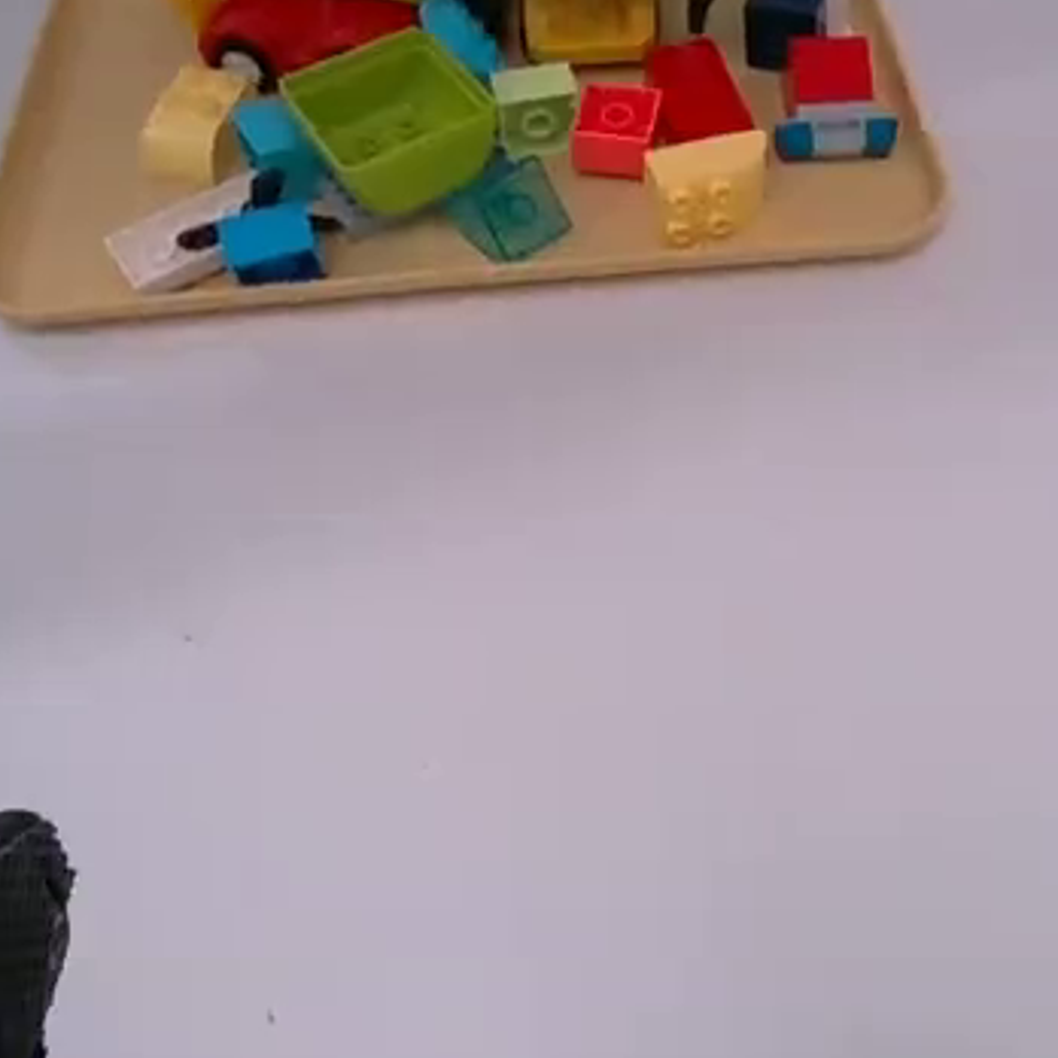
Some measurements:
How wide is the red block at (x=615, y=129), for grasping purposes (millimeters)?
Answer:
33
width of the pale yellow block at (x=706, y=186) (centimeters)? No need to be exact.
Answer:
4
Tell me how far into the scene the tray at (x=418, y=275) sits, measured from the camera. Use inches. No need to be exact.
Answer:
17
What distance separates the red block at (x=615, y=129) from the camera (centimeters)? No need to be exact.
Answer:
47
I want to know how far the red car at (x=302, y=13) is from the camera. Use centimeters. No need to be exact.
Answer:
51
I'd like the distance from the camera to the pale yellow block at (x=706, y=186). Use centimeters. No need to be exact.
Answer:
44
